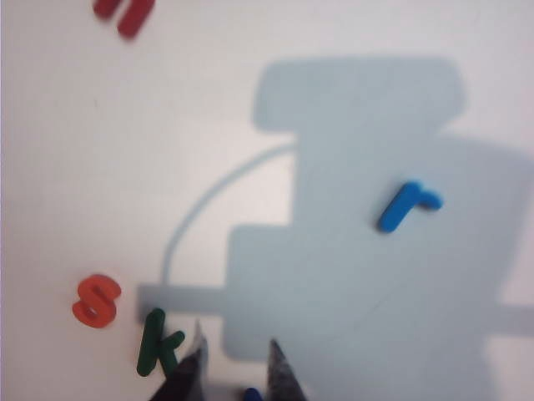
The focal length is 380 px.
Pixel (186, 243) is 0 mm above the tabletop.
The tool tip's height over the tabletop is 74 mm.
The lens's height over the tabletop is 163 mm.
